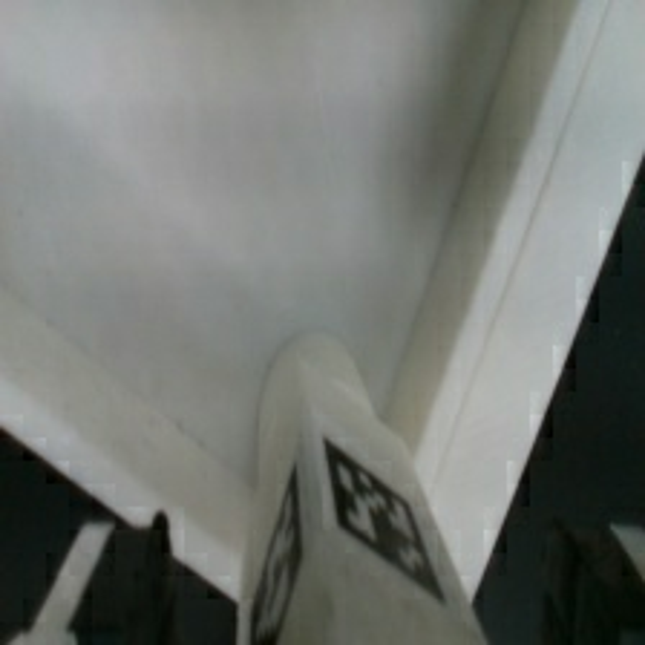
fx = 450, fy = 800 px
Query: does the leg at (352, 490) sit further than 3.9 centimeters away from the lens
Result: yes
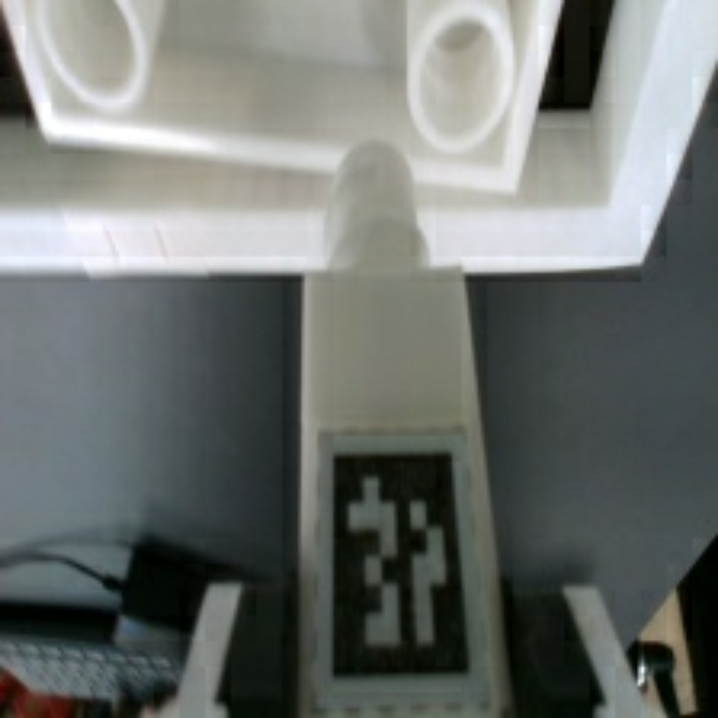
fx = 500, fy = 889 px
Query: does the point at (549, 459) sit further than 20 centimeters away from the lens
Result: yes
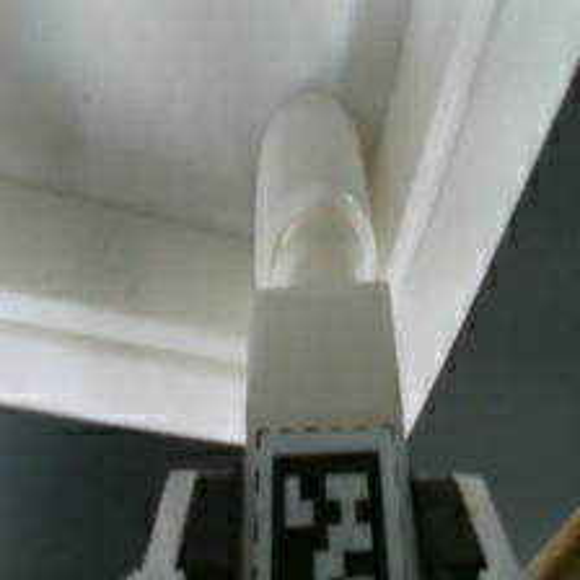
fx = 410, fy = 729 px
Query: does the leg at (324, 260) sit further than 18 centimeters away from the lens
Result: no
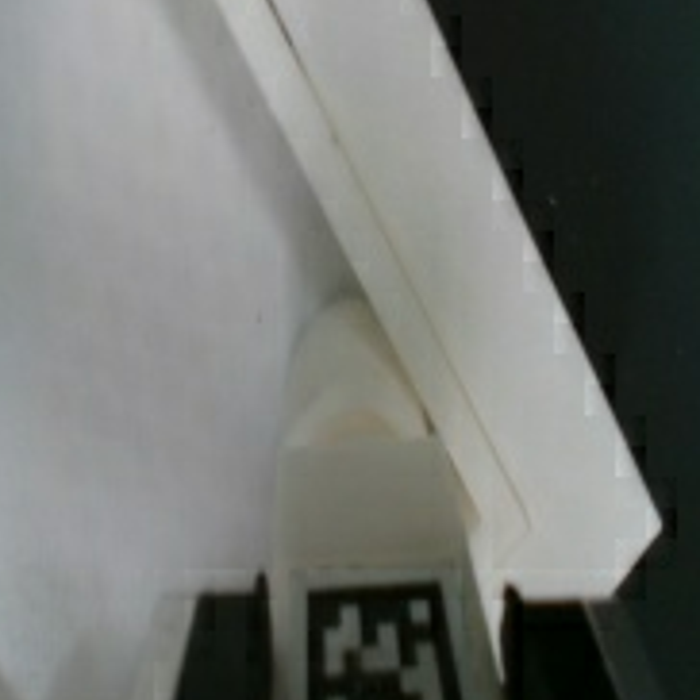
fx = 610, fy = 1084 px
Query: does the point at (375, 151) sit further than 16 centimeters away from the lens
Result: no
